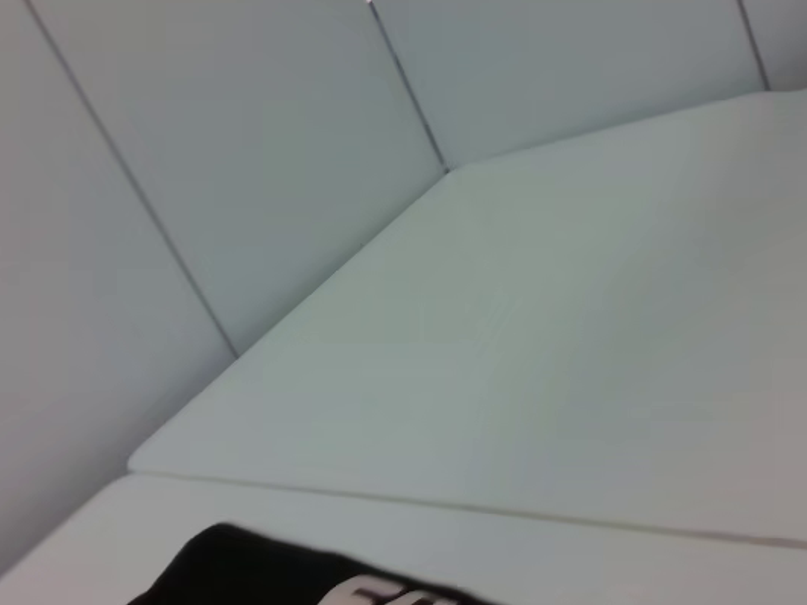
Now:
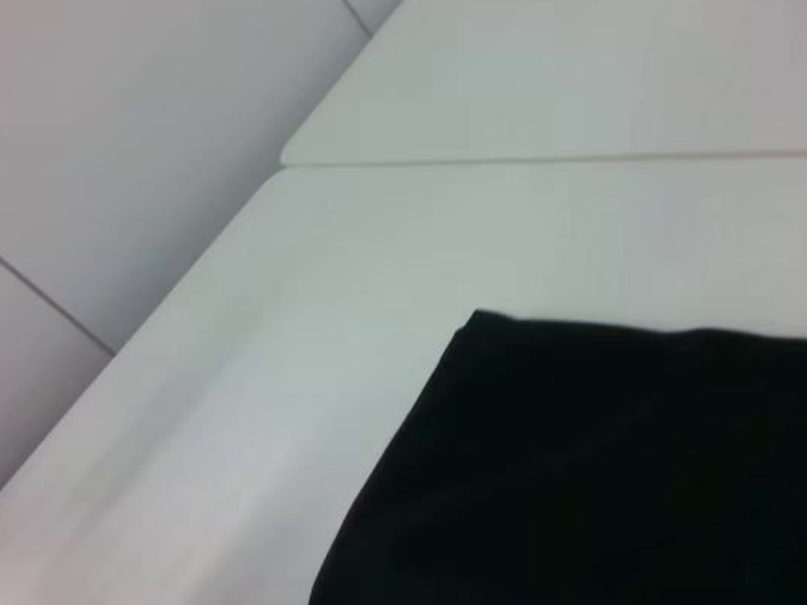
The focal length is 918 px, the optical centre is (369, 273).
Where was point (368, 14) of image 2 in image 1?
[238, 338]
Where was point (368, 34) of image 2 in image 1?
[234, 355]
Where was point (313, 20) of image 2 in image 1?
[184, 334]
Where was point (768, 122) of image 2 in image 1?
[577, 488]
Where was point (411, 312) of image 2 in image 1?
out of view
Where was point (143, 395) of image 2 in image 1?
out of view
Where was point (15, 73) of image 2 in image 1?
out of view
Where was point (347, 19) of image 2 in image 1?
[217, 336]
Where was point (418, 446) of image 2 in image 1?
out of view
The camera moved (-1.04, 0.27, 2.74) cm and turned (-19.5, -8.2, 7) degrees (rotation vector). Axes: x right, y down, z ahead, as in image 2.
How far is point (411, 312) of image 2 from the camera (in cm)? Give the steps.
In image 1: out of view, so can't triangulate
Depth ≈ 54.4 cm
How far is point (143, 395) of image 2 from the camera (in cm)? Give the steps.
In image 1: out of view, so can't triangulate
Depth ≈ 69.6 cm
